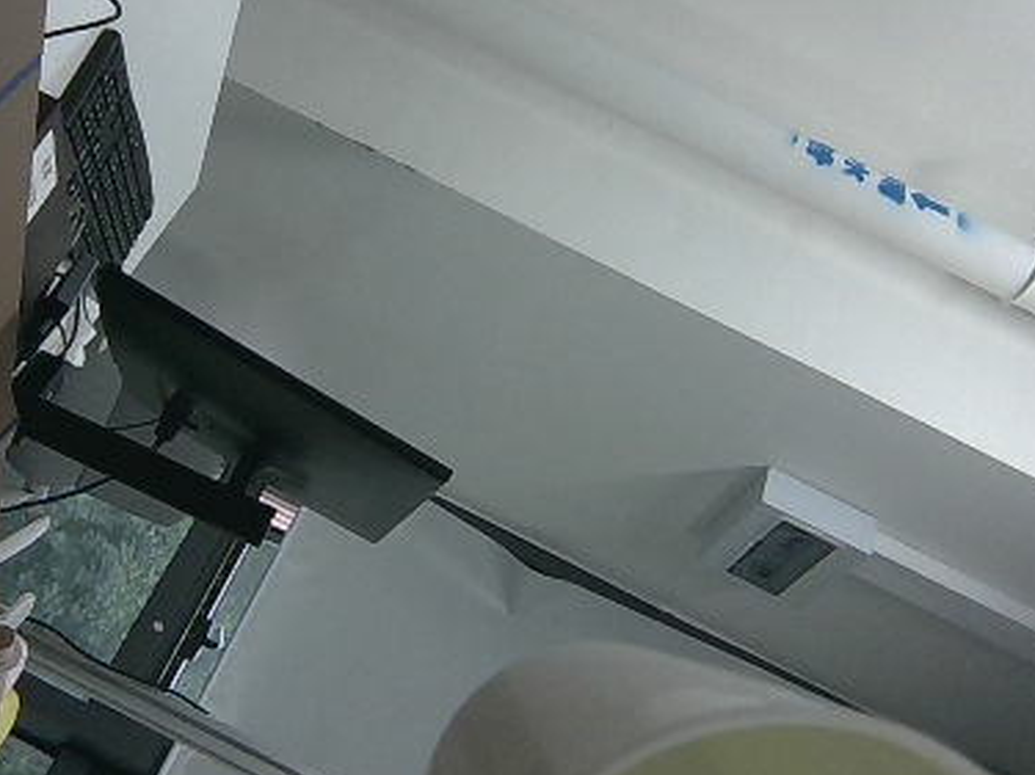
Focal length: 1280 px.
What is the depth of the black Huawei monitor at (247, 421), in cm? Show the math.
True size ≈ 31.1 cm
Endpoints: (105, 336), (403, 515)
Size in pixels = sqrt((403 - 105)^2 + (515 - 336)^2) = 348 px
Distance from the camera = focal length * true size / size in pixels = 1280 * 31.1 / 348 = 114.4 cm
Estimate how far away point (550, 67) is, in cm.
256.1
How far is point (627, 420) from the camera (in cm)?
264.5
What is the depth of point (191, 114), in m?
1.604
